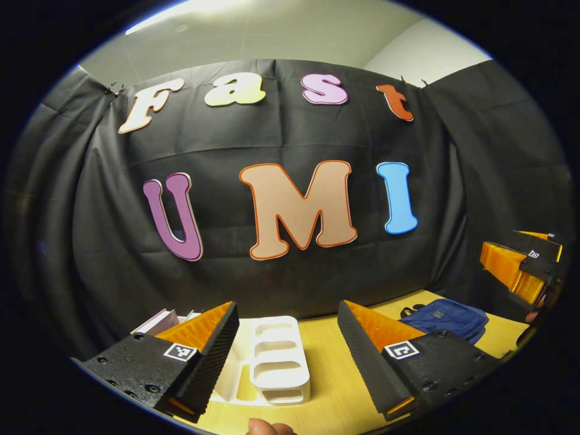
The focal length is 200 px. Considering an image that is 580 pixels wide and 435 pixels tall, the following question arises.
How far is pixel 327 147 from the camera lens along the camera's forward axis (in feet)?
1.995

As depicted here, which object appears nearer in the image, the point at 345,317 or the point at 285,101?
the point at 345,317

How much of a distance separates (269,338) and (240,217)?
39.0cm

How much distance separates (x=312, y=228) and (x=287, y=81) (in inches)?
26.96

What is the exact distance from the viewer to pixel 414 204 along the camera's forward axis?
66.3cm

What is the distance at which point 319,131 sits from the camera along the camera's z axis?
24.07 inches

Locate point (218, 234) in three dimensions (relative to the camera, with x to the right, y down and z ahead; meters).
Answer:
(-0.223, 0.058, 0.570)

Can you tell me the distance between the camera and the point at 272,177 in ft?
1.846

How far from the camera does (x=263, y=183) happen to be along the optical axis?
56.0cm

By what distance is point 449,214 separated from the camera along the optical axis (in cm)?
66.7

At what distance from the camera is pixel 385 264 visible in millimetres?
647

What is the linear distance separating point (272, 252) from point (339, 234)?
22.4 centimetres

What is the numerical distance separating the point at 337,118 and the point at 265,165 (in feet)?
1.173

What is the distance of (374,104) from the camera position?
656 mm

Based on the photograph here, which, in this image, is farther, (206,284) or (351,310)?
(206,284)

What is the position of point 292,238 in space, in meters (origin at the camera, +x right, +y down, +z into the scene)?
(0.007, 0.075, 0.588)

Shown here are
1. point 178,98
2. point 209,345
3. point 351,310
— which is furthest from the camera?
point 178,98

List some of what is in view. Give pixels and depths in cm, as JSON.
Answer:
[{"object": "bookshelf", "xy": [270, 360], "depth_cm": 26.9}]
